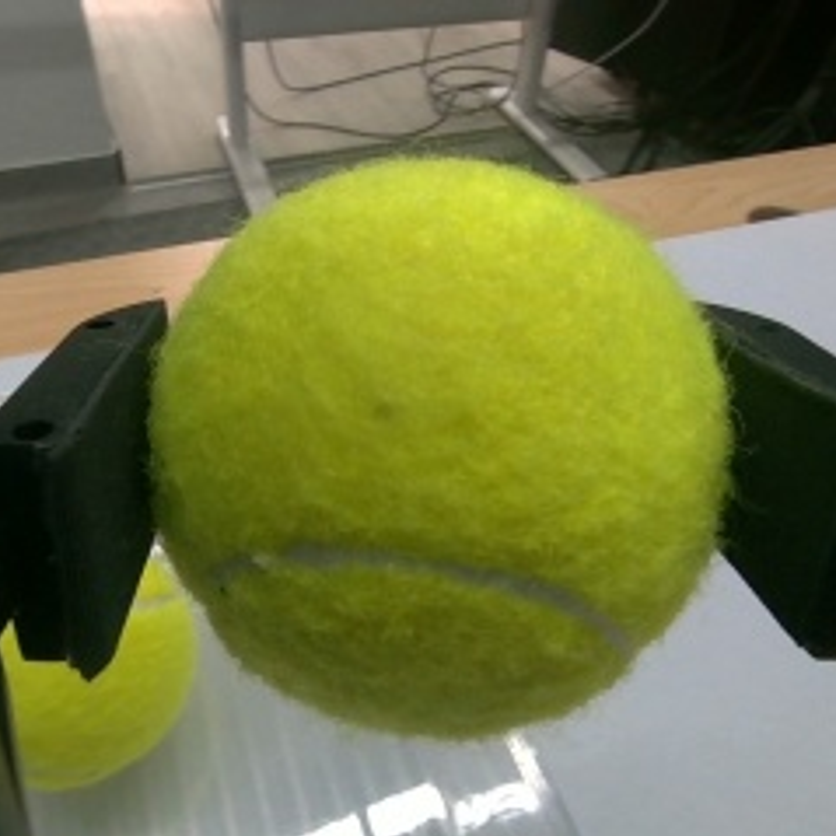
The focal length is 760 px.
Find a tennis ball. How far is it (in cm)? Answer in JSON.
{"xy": [438, 435], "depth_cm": 5.9}
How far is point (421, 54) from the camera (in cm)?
230.8
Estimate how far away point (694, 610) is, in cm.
27.1
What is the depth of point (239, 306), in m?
0.07
